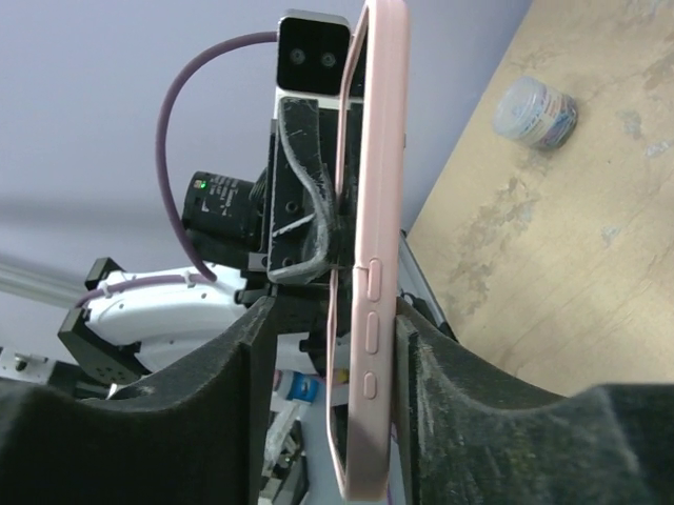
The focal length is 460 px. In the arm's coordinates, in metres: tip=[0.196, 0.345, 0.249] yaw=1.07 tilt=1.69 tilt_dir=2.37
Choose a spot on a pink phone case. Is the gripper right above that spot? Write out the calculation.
Pink phone case: pixel (362, 481)
Going straight down, the gripper lands: right of the picture
Offset right in the picture ≈ -0.022 m
Offset up in the picture ≈ -0.044 m
Picture right, in the arm's axes = (cos(yaw), sin(yaw)) = (cos(1.07), sin(1.07)) = (0.480, 0.877)
Picture up, in the arm's axes = (-sin(yaw), cos(yaw)) = (-0.877, 0.480)
Move = offset right × picture right + offset up × picture up = -0.022 × (0.480, 0.877) + (-0.044) × (-0.877, 0.480) = (0.028, -0.040) m
Goal = tip + move = (0.196, 0.345) + (0.028, -0.040) = (0.224, 0.305) m
Distance to move = √(0.028² + (-0.040)²) = 0.049 m
Lined up (within 0.02 m)? 0.049 ≥ 0.02, so no
